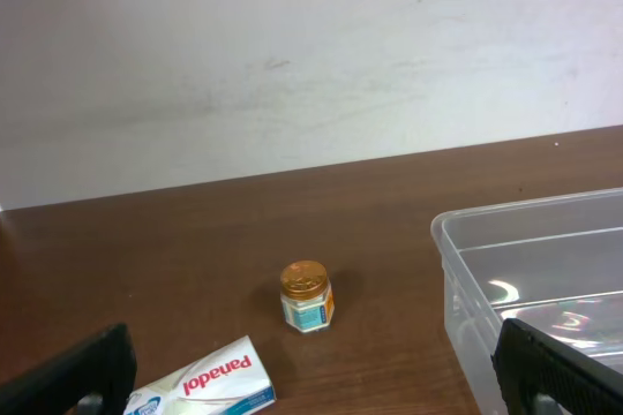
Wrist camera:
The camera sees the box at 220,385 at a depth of 26cm.
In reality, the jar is 4cm wide.
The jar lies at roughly 31cm from the camera.
